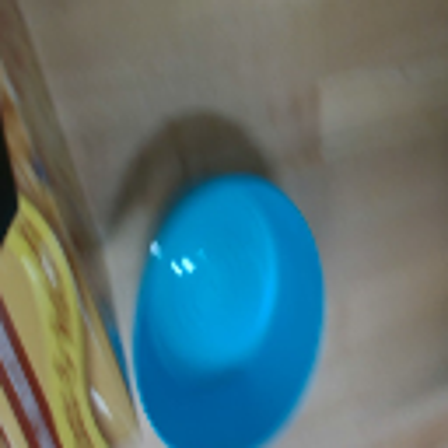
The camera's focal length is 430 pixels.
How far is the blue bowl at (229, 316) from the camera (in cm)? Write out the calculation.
Real size ≈ 10.3 cm
Opposite edges: (138, 311), (320, 311)
Size in the image = 320 - 138 = 182 px
Depth = focal length × real size / size in the image = 430 × 10.3 / 182 = 24.3 cm
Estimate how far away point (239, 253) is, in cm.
24.8
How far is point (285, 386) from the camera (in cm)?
25.0
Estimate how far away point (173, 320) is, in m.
0.241
